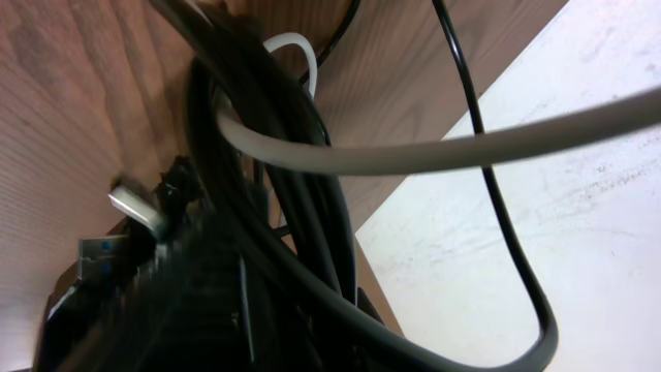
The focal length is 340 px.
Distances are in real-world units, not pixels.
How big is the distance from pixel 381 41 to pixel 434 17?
1.43 inches

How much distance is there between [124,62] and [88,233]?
194 millimetres

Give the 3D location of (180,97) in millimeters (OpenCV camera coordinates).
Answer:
(-81, -47, 177)

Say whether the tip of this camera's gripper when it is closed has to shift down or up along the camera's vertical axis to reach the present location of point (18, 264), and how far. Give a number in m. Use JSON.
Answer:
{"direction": "down", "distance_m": 0.029}

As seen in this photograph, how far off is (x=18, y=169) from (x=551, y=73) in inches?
15.65

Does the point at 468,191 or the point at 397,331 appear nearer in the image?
the point at 468,191

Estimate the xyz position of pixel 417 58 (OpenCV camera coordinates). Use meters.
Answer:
(0.062, -0.093, 0.244)

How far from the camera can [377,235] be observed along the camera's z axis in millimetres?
828

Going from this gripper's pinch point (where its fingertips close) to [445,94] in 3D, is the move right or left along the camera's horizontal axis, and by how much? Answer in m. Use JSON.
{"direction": "right", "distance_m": 0.113}

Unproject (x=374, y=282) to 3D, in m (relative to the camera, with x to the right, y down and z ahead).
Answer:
(0.117, 0.273, 0.952)

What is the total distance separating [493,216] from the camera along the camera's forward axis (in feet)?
1.43

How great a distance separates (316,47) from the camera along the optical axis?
188 millimetres

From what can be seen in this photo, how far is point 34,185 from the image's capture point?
0.629ft

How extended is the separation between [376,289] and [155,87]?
0.88 meters

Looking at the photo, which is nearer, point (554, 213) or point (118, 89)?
point (118, 89)

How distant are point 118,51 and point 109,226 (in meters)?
0.20

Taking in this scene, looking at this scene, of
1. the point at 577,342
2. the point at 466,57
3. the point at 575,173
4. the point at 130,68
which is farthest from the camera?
the point at 577,342

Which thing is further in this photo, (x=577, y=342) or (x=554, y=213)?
(x=577, y=342)

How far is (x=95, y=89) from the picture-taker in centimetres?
15.0

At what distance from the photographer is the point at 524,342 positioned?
1.525 ft

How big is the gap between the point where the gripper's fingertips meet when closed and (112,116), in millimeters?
149

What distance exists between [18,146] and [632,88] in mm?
393

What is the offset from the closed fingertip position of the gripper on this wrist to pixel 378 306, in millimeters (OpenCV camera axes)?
(127, 298, 831)

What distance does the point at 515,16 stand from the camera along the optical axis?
9.83 inches

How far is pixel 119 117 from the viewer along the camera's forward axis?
6.74 inches

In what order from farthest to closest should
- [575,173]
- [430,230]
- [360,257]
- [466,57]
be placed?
[360,257]
[430,230]
[575,173]
[466,57]

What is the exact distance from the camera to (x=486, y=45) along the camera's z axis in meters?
0.27
